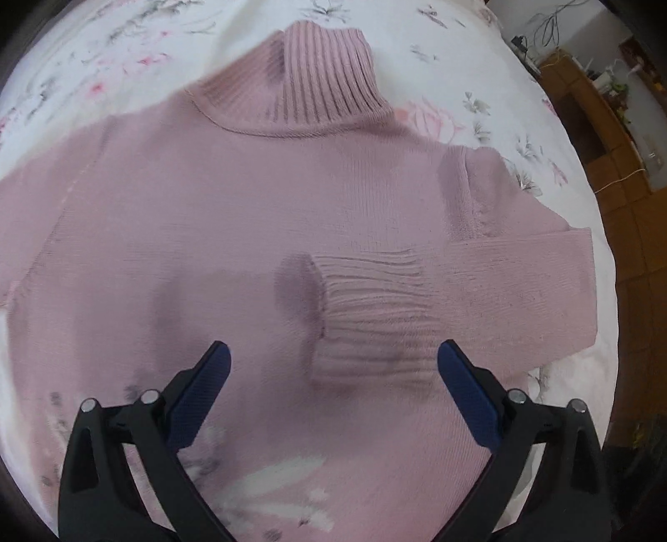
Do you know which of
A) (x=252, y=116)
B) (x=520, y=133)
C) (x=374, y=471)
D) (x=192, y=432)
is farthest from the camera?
(x=520, y=133)

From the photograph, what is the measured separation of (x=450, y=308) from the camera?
0.515ft

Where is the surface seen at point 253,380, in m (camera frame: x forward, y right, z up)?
(0.126, -0.044, -0.058)

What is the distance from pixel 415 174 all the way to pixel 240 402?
19.6cm

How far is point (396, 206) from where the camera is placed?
0.17m

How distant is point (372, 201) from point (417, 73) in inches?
7.90

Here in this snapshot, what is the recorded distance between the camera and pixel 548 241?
0.20 m

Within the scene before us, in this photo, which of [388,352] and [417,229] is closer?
[388,352]

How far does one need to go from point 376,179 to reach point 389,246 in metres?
0.05

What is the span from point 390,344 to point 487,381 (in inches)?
2.94

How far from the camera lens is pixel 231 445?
11.2 cm

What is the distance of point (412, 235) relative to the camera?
16.6 cm

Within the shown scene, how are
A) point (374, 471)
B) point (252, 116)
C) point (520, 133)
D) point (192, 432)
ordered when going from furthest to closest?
1. point (520, 133)
2. point (252, 116)
3. point (374, 471)
4. point (192, 432)

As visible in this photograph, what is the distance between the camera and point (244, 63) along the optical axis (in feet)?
0.55

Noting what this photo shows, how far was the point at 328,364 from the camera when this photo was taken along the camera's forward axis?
0.14 m

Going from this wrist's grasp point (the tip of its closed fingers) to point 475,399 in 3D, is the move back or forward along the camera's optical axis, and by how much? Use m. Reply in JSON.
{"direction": "back", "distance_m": 0.058}

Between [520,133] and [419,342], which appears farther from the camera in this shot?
[520,133]

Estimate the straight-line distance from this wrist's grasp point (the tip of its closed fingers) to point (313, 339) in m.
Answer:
0.01

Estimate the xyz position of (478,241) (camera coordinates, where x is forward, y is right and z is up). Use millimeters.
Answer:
(174, 111, 25)

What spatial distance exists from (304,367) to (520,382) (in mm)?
179

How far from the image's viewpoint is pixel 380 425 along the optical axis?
0.13 m

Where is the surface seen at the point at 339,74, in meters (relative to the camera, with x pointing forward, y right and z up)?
(0.152, 0.004, 0.153)

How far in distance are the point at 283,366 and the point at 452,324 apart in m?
0.11

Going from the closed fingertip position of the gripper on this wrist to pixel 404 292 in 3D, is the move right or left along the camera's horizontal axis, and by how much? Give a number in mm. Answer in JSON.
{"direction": "right", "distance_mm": 44}

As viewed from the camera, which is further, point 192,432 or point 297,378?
point 297,378

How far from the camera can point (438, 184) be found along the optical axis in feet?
0.60

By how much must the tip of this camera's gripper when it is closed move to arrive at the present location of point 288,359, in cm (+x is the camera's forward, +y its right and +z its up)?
(0.2, -2.5, -1.2)
